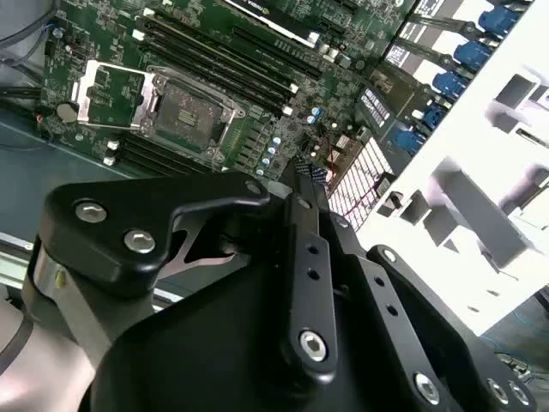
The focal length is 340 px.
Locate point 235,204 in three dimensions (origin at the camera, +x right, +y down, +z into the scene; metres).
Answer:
(-0.011, 0.000, 0.101)

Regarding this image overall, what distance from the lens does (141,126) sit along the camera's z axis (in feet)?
1.144

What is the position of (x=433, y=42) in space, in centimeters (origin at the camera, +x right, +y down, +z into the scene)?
(14.7, -14.8, 30.8)

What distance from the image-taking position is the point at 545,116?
0.348 metres

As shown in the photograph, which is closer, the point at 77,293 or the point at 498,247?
the point at 77,293

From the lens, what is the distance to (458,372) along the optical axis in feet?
0.268

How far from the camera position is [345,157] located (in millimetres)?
348

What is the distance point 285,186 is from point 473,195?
0.992 feet

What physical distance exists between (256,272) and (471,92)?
165mm

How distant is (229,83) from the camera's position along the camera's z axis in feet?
1.078

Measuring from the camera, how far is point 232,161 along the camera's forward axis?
14.68 inches

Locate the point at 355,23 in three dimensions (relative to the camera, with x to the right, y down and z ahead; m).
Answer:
(0.073, -0.160, 0.298)

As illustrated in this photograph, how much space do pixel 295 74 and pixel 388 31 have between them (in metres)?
0.090

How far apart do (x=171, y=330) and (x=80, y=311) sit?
2.2 cm

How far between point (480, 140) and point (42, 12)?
45.6 cm

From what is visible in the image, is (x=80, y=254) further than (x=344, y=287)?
No

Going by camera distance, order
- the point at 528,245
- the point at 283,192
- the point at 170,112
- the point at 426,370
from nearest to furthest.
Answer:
1. the point at 426,370
2. the point at 283,192
3. the point at 528,245
4. the point at 170,112

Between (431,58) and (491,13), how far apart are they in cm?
4.0

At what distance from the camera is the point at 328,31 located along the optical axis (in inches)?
11.76

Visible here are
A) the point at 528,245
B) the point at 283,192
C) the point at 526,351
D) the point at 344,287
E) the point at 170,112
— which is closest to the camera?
the point at 344,287

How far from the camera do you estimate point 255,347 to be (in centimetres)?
6.6

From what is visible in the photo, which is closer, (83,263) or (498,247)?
(83,263)

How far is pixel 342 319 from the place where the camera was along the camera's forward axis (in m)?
0.085
